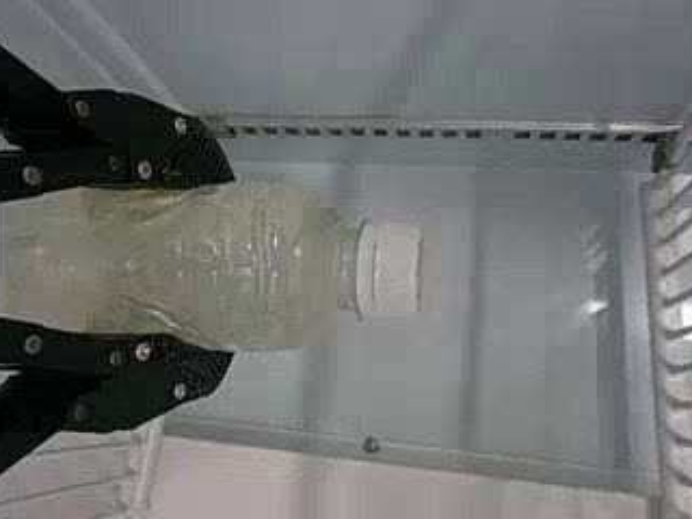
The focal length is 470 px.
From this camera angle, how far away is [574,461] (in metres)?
0.248

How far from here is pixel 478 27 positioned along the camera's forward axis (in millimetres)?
200

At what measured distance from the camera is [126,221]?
14.2cm

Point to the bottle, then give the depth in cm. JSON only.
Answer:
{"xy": [236, 264], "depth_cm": 13.7}

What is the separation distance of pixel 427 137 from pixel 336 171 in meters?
0.072

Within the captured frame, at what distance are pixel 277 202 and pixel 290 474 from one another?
0.183m

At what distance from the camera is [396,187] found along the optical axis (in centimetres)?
31.6

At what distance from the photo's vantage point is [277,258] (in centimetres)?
13.6

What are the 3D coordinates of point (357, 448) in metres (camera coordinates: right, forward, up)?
(0.007, 0.274, -0.110)

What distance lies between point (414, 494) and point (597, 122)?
22.6cm

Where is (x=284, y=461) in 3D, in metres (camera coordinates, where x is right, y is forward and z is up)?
(-0.034, 0.266, -0.113)

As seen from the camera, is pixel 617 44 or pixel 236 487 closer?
pixel 617 44

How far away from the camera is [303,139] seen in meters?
0.309

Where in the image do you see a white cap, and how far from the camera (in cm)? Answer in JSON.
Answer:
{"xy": [390, 267], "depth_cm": 13.8}

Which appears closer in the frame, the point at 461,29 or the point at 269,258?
the point at 269,258

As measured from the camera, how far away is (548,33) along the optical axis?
19.6cm

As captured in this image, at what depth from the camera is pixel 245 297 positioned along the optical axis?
13.7 centimetres

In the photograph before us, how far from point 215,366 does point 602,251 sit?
0.768 feet

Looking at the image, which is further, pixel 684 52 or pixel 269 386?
pixel 269 386
